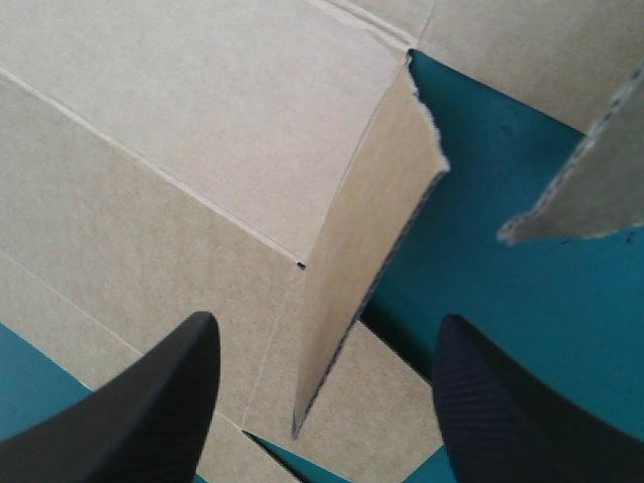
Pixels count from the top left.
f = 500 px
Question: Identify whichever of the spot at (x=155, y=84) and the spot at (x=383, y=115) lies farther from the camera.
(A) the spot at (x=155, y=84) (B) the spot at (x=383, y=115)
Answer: (A) the spot at (x=155, y=84)

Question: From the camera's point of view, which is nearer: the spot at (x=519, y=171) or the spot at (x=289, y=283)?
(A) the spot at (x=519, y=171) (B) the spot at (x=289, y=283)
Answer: (A) the spot at (x=519, y=171)

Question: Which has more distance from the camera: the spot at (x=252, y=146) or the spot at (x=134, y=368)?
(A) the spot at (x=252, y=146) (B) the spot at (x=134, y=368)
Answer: (A) the spot at (x=252, y=146)

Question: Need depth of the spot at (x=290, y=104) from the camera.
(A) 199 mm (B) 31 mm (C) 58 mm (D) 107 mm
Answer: (A) 199 mm

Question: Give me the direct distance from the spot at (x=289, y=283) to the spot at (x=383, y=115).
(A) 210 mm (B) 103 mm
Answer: (B) 103 mm

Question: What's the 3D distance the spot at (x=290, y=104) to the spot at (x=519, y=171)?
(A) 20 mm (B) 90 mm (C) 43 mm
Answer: (B) 90 mm

